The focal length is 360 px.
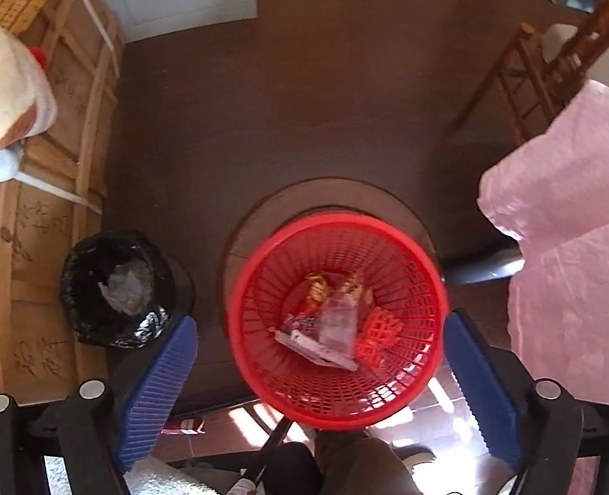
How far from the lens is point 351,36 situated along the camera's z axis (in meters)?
1.071

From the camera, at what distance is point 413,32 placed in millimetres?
1094

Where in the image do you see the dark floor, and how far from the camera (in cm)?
[319,89], 102.1 cm

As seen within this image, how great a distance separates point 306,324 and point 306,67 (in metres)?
0.896

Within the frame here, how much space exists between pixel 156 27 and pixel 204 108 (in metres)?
0.394

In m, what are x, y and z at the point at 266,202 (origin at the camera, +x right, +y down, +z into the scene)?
(-0.058, -0.067, 0.539)

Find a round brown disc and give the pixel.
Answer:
(379, 201)

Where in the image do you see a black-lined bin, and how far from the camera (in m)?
(83, 290), 0.698 m

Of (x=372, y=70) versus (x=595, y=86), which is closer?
(x=595, y=86)

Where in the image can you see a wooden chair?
(608, 19)

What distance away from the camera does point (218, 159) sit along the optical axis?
3.181 feet

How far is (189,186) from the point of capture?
0.953 m

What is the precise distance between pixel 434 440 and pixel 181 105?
3.922ft

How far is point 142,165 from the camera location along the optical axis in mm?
963

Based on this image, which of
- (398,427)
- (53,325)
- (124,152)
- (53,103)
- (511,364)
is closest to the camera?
(511,364)

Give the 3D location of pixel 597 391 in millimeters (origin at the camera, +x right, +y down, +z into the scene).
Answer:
(264, 140, 232)

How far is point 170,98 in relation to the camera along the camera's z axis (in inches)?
39.56

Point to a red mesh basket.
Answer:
(261, 290)

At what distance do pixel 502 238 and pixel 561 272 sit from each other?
9.73 inches

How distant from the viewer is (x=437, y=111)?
3.330ft

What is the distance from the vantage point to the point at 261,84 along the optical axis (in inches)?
40.14
